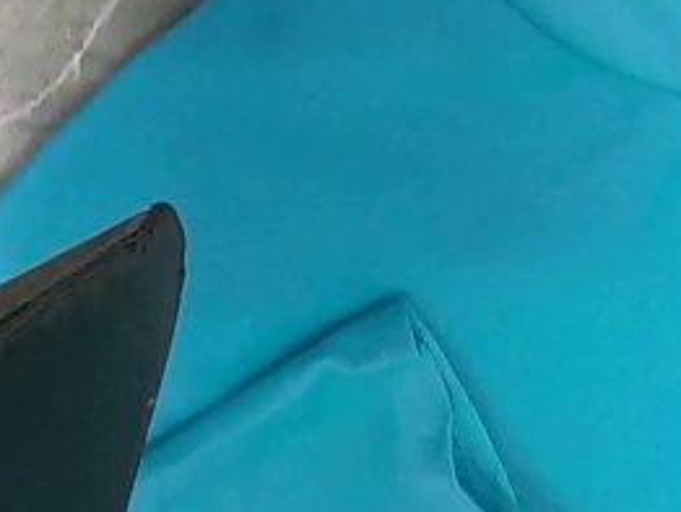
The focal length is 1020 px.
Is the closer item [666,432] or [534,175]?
[534,175]

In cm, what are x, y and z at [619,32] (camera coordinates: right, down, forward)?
(7.5, -6.0, 26.3)

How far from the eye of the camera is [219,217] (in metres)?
0.261

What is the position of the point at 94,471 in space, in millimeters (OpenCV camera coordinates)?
(-28, 24, 127)

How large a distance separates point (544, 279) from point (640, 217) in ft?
0.111

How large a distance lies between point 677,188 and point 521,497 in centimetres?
11.2

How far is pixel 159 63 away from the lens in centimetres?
24.0

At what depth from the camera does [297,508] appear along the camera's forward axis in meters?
0.306

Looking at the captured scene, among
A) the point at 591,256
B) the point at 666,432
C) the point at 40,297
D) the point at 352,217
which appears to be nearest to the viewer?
the point at 40,297

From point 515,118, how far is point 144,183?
9.6 centimetres

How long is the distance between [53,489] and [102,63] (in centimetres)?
14.4

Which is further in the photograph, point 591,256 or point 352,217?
point 591,256

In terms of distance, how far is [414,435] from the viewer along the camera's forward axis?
298 mm

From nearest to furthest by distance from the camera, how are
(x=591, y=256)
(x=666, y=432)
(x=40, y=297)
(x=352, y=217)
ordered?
(x=40, y=297), (x=352, y=217), (x=591, y=256), (x=666, y=432)

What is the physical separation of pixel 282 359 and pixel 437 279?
1.85 inches

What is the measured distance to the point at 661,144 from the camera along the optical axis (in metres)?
0.282

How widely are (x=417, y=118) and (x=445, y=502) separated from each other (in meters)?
0.115

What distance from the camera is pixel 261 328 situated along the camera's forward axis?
0.911ft

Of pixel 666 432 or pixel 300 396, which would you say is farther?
pixel 666 432

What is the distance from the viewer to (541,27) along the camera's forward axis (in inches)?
10.08

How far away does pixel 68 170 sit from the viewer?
0.802ft

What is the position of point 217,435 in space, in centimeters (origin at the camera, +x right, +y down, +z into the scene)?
(-3.1, 4.6, 28.4)

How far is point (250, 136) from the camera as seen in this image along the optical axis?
253 mm
